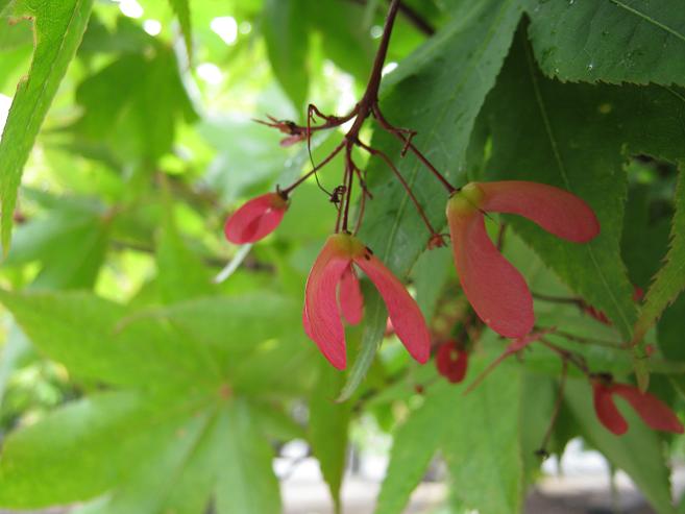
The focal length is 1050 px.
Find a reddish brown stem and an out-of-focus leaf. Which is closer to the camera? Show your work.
Reddish brown stem: at (404, 185), depth ≈ 15.1 cm
Out-of-focus leaf: at (329, 427), depth ≈ 21.6 cm
Comparison: 15.1 < 21.6
Closer to the camera: reddish brown stem
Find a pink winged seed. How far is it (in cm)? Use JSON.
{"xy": [490, 277], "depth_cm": 14.1}
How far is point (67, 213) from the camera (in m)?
0.316
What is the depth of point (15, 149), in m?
0.139
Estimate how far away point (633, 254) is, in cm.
19.7
